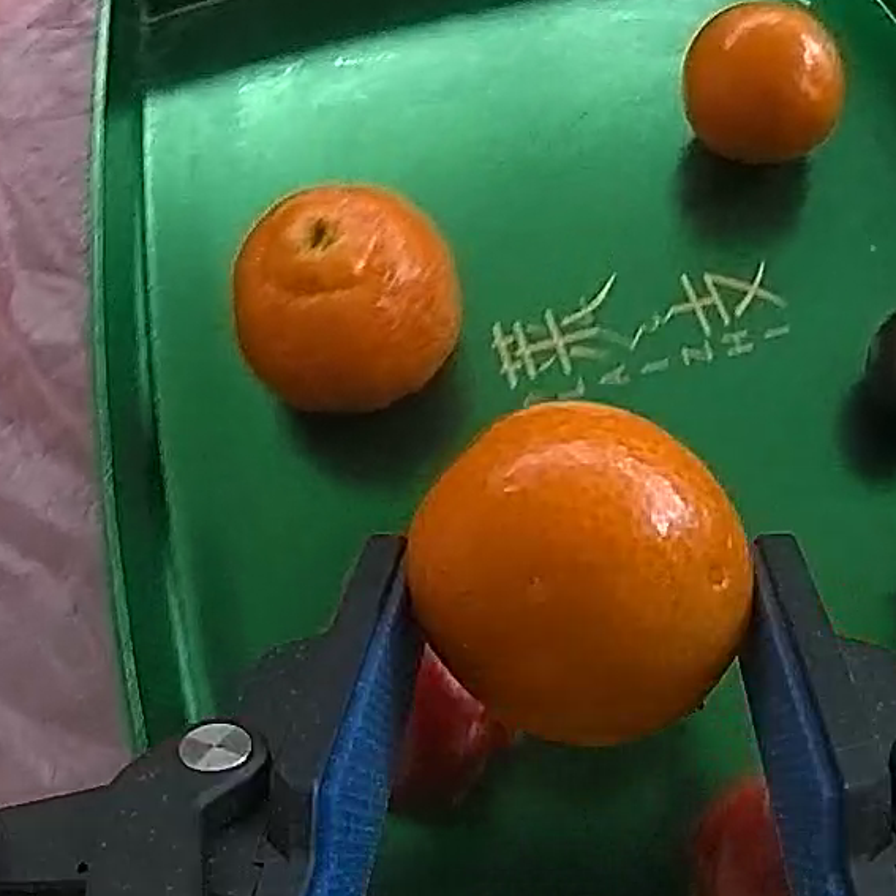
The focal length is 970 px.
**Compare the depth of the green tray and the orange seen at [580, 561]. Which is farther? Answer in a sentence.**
Between the green tray and the orange seen at [580, 561], the greater distance from the camera belongs to the green tray.

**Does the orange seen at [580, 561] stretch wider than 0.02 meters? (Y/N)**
Y

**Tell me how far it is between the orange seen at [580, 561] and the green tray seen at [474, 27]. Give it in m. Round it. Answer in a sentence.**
The 3D distance between the orange seen at [580, 561] and the green tray seen at [474, 27] comes to 0.19 meters.

